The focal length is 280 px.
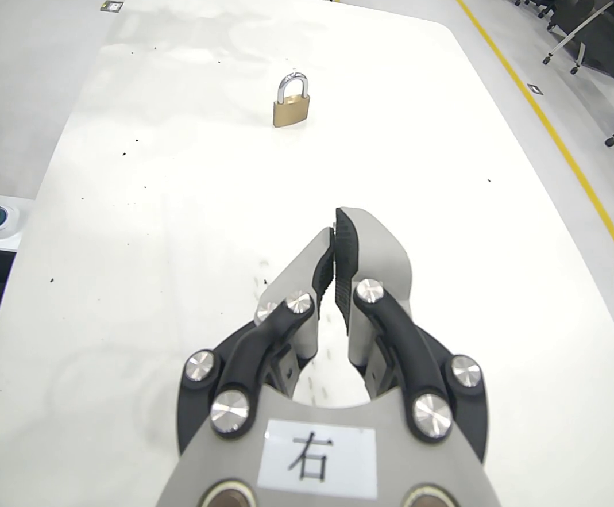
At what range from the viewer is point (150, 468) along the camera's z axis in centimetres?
18.5

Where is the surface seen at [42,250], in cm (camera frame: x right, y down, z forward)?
(-22.5, -0.1, 22.9)

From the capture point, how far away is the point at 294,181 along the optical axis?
0.289m

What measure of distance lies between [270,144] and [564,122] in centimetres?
245.7

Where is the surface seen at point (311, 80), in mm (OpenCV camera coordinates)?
(7, -244, 363)

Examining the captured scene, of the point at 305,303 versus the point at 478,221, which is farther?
the point at 478,221

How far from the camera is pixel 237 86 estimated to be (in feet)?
1.110

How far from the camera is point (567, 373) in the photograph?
25.0 centimetres

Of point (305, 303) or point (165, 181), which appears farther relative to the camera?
point (165, 181)

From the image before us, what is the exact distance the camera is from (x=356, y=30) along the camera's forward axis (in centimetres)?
43.9

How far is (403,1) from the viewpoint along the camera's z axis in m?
2.000

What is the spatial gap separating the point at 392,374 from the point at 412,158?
0.317 m

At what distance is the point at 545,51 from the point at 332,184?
11.192ft

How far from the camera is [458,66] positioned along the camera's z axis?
0.441 meters

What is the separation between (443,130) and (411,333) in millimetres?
385

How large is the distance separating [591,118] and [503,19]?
4.556ft

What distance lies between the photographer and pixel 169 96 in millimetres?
316

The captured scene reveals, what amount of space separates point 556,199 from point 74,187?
76.06 inches

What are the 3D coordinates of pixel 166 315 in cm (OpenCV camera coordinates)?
(-10.9, 4.8, 22.1)

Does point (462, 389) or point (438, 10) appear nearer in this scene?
point (462, 389)

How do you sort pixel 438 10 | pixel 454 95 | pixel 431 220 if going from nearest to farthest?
pixel 431 220, pixel 454 95, pixel 438 10

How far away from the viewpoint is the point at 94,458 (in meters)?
0.182

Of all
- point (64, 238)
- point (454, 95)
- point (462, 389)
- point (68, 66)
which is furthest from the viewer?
point (68, 66)
